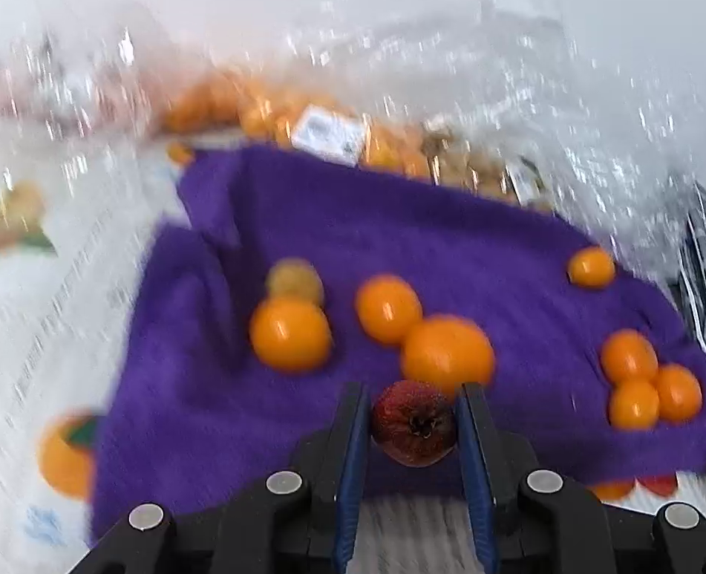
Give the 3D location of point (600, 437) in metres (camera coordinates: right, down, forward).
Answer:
(0.108, 0.069, 0.175)

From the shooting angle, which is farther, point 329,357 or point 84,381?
point 329,357

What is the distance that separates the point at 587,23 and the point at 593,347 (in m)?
0.354

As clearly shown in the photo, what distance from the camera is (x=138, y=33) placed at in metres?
0.264

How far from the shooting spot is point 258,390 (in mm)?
190

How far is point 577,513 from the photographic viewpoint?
0.209ft

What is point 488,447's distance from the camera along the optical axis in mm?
87

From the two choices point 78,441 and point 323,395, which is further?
point 323,395

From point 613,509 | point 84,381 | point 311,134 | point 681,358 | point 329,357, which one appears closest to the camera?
point 613,509

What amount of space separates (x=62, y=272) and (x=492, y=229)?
29.1 cm

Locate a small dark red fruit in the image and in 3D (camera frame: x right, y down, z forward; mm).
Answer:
[413,420], at (15, 34, 113)

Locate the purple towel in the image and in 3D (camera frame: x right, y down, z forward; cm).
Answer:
[344, 238], at (-0.5, -3.1, 29.4)

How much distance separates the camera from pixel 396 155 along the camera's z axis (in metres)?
0.361

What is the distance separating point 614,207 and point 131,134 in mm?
399

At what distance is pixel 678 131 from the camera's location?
26.4cm

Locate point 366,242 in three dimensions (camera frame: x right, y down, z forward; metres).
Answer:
(0.009, -0.029, 0.299)

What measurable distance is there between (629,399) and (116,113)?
1.201ft

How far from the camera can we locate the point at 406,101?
0.390 meters

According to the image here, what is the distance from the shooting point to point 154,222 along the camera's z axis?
0.259 meters

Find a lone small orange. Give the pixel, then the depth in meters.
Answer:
(592, 268), 0.325 meters
